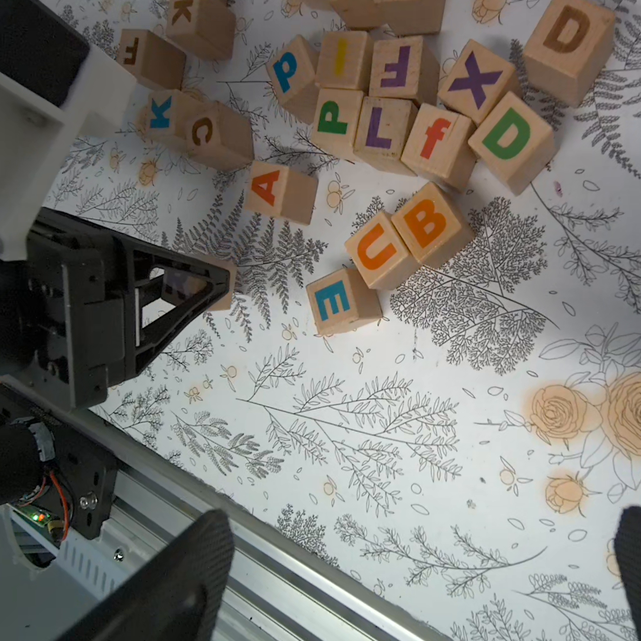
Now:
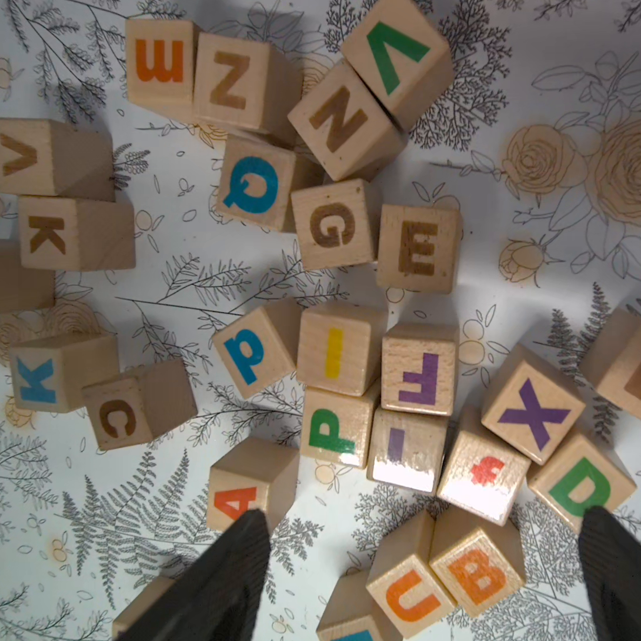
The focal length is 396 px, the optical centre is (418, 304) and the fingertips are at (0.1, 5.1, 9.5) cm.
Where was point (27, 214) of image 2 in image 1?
[174, 1]
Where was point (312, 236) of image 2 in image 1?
out of view
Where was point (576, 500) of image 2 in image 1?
[503, 145]
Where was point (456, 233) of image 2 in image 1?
out of view
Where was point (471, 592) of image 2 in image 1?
[419, 237]
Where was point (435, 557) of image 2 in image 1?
[396, 212]
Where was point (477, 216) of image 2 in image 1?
out of view
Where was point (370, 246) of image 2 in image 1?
out of view
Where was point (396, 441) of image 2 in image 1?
[375, 117]
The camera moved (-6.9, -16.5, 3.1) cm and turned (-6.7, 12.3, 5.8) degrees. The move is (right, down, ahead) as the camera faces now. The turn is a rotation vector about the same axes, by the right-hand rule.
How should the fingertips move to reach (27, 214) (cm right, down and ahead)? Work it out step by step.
Same point in image 1: (174, 1)
Lens distortion: small, but non-square pixels can throw off triangulation
Depth ~ 17.2 cm
Right of the camera ~ -17.1 cm
Down from the camera ~ -3.7 cm
Offset = (right, down, depth) - fingertips = (-17.1, -3.7, 17.2) - (0.1, 5.1, 9.5) = (-17.2, -8.8, 7.7) cm
Would closing now pinch that exact spot? no
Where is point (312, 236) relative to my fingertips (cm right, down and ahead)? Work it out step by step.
Same point in image 1: out of view, so can't triangulate
Depth ~ 15.4 cm
Right of the camera = (x - centre x) * depth / focal length = (312 - 418) * 15.4 / 396 = -4.1 cm
Down from the camera = (y - centre y) * depth / focal length = (236 - 304) * 15.4 / 396 = -2.6 cm
Offset = (right, down, depth) - fingertips = (-4.1, -2.6, 15.4) - (0.1, 5.1, 9.5) = (-4.2, -7.7, 5.9) cm
Would closing now pinch that exact spot? no
